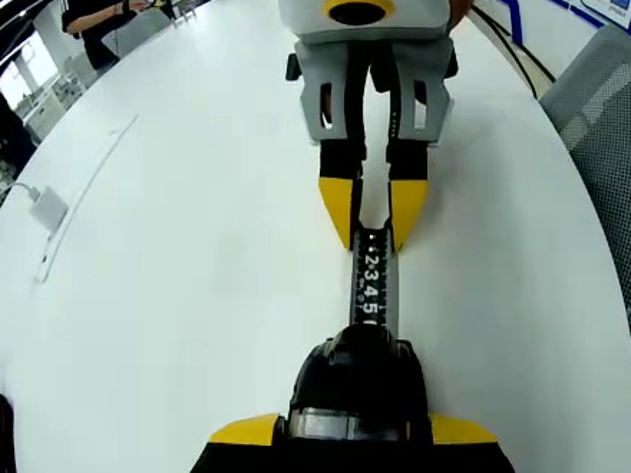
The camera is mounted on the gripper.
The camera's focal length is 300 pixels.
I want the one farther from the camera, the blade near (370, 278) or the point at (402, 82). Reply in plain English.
Seen from the camera, of the blade near (370, 278) and the point at (402, 82) the further one is the blade near (370, 278).
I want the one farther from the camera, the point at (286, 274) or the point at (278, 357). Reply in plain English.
Seen from the camera, of the point at (286, 274) and the point at (278, 357) the further one is the point at (286, 274).
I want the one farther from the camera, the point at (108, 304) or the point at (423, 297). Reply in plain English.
Seen from the camera, of the point at (108, 304) and the point at (423, 297) the further one is the point at (108, 304).
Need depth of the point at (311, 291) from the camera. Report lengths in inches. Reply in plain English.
Looking through the camera, the point at (311, 291) is about 7.7 inches away.
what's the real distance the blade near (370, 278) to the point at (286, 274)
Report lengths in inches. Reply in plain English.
The 3D distance between the blade near (370, 278) and the point at (286, 274) comes to 2.3 inches.
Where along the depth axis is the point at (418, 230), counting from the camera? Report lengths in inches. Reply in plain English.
Looking through the camera, the point at (418, 230) is about 8.2 inches away.
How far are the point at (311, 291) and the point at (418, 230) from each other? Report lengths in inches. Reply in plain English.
Measured in 3D, the distance from the point at (311, 291) to the point at (418, 230) is 3.4 inches.
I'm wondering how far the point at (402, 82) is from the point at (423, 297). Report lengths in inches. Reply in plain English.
As the crow flies, the point at (423, 297) to the point at (402, 82) is 5.2 inches.
